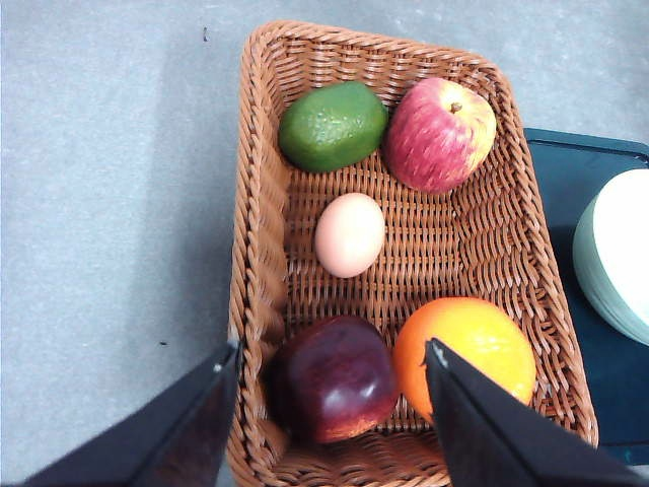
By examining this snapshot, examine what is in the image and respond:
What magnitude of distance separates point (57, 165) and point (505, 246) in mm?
304

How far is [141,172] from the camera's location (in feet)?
1.05

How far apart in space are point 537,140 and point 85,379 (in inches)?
15.39

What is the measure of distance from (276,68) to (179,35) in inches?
4.38

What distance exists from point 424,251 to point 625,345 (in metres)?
0.17

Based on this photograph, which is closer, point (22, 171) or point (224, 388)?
point (224, 388)

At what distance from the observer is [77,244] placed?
0.953 ft

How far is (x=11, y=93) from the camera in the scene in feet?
1.05

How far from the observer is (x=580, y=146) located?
1.384ft

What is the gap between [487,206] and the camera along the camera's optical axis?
330 millimetres

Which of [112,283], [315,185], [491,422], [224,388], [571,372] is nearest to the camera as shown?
[491,422]

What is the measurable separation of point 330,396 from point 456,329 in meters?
0.08

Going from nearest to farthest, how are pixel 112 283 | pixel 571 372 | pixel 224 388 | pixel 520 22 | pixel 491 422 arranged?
pixel 491 422 < pixel 224 388 < pixel 571 372 < pixel 112 283 < pixel 520 22

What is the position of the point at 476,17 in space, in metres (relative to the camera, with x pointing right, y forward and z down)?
(0.141, 0.473, -0.230)

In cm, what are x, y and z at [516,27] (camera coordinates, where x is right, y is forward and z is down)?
(18.6, 48.2, -22.4)

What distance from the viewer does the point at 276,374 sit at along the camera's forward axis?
0.24 metres

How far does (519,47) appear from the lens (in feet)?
1.54

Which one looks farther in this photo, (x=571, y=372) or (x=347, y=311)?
(x=347, y=311)

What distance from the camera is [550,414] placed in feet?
0.87

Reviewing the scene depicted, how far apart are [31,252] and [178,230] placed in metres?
0.09

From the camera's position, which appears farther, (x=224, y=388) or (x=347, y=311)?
(x=347, y=311)

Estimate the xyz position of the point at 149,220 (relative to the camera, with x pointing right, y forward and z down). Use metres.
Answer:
(-0.125, 0.307, -0.015)

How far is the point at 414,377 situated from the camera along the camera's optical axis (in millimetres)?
250
